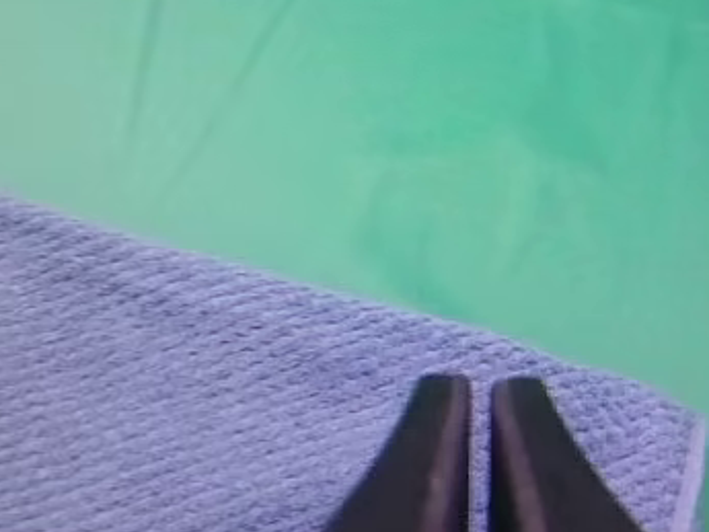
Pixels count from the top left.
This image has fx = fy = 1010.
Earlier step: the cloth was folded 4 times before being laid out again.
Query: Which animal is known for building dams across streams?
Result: Beavers are known for building dams across streams.
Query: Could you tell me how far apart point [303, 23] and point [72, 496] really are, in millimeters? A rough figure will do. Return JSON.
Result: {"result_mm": 293}
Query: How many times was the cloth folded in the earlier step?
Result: The cloth was folded 4 times.
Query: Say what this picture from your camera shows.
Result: It shows my dark gripper fingers over a bluish-purple textured cloth lying on a green surface.
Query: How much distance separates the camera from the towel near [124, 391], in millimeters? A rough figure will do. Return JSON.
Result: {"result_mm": 449}
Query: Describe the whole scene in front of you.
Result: A ribbed, textured cloth covers the lower left and bottom of my view, with its edge running diagonally across a smooth green surface. The dark tips of my gripper reach in from the bottom, over the cloth. Faint streaks and soft reflections show on the green surface.
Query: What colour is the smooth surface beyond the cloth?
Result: The smooth surface is green.
